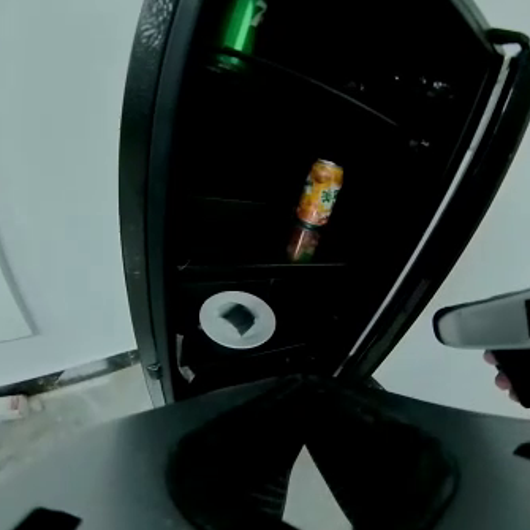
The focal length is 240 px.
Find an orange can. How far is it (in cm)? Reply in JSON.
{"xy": [321, 185], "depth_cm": 38.2}
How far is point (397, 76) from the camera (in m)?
0.26
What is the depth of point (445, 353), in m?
0.61
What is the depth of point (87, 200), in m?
0.34
